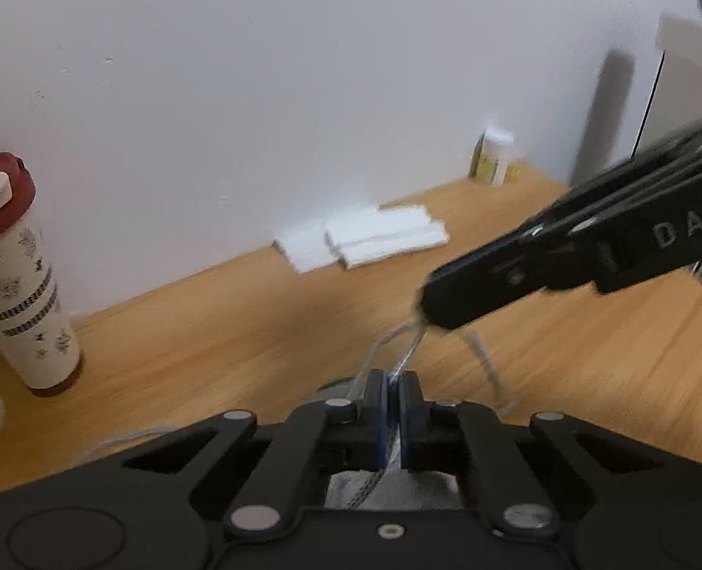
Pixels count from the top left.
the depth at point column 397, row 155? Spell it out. five hundred twenty-eight millimetres
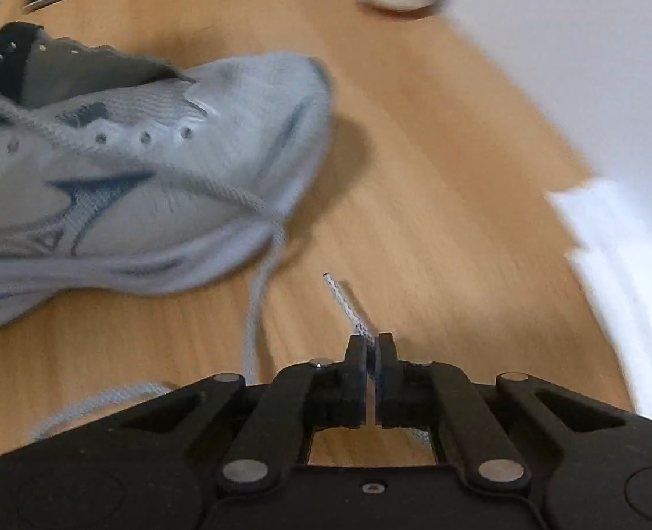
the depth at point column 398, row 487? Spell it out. fifty-four millimetres
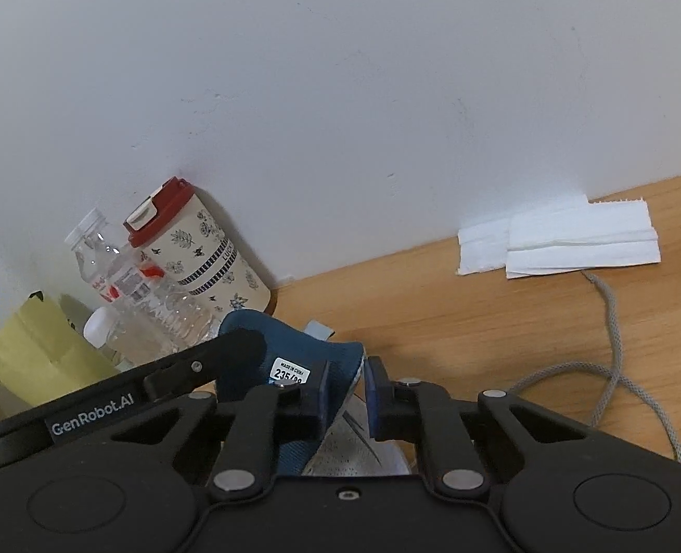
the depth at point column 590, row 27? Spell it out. one hundred eighty-six millimetres
